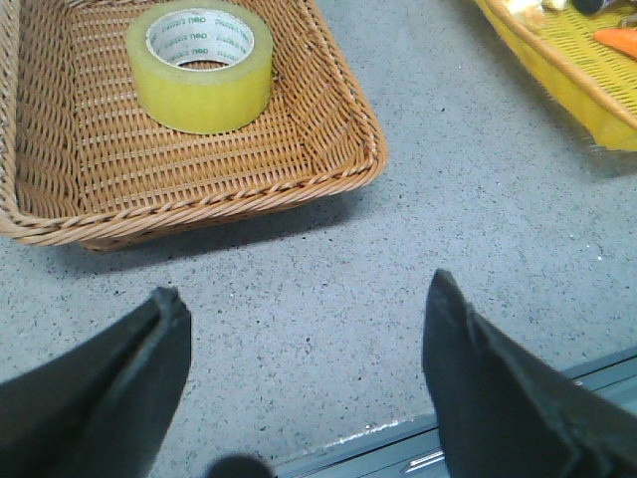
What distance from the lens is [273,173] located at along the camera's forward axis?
37.2cm

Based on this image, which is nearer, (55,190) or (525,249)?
(55,190)

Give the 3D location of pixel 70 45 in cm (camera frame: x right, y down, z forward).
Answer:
(-22.1, -15.2, 43.7)

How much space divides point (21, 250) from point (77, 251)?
0.04 m

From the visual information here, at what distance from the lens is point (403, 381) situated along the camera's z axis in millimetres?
302

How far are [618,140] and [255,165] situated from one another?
287mm

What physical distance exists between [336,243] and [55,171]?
19.9cm

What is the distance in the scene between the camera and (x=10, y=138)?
0.30 metres

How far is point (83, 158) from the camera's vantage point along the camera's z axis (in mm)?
364

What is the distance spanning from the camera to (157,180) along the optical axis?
358mm

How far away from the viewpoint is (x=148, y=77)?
353 millimetres

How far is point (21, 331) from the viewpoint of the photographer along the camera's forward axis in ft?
0.98

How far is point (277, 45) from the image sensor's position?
443mm

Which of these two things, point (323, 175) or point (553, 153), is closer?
point (323, 175)

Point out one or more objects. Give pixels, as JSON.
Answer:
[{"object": "brown basket", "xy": [200, 190]}, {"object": "tape", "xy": [200, 68]}]

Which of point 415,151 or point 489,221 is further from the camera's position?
point 415,151

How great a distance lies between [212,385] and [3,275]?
6.15 inches

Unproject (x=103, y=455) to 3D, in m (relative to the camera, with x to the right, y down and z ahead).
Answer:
(-0.033, 0.037, 0.076)
